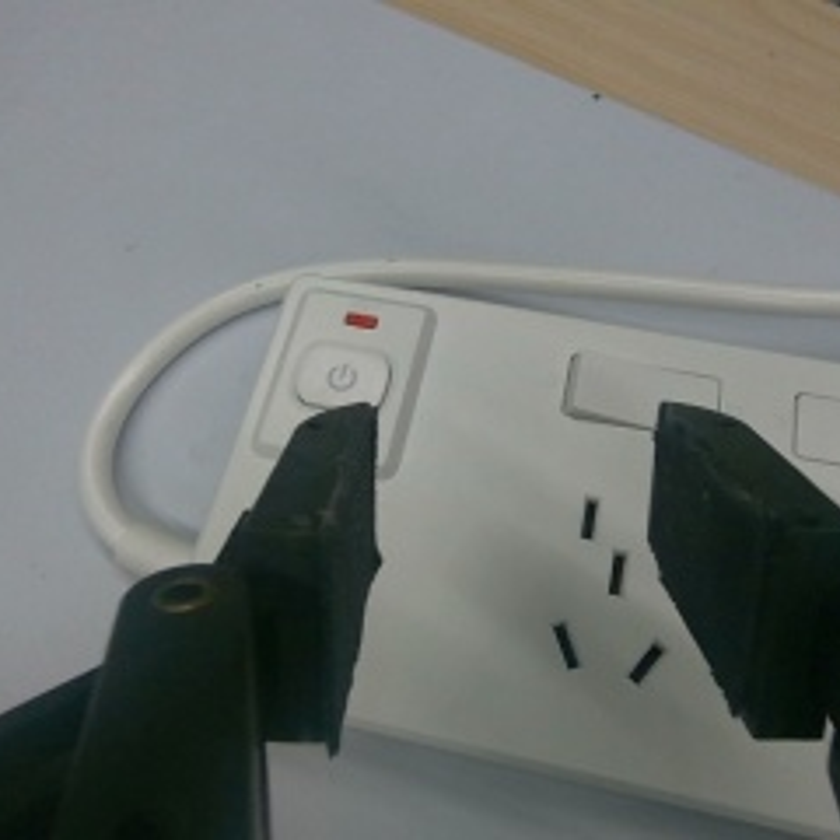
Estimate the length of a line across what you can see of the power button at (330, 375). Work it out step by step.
Real size ≈ 1.8 cm
Opposite edges: (297, 370), (387, 385)
Apparent size = √((387 - 297)² + (385 - 370)²) = 91 px
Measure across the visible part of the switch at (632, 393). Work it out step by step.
Real size ≈ 2.8 cm
Opposite edges: (569, 383), (714, 407)
Apparent size = √((714 - 569)² + (407 - 383)²) = 147 px
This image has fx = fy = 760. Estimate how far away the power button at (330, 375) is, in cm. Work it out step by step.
Depth = focal length · real size / apparent size = 760 · 1.8 / 91 = 15.0 cm
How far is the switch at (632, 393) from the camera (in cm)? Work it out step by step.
Depth = focal length · real size / apparent size = 760 · 2.8 / 147 = 14.5 cm
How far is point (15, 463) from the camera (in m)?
0.175
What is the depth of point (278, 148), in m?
0.213
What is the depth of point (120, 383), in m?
0.176
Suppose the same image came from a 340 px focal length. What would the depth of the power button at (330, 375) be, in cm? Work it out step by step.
Depth = focal length · real size / apparent size = 340 · 1.8 / 91 = 6.7 cm
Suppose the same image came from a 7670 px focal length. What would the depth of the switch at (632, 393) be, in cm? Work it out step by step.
Depth = focal length · real size / apparent size = 7670 · 2.8 / 147 = 146.1 cm
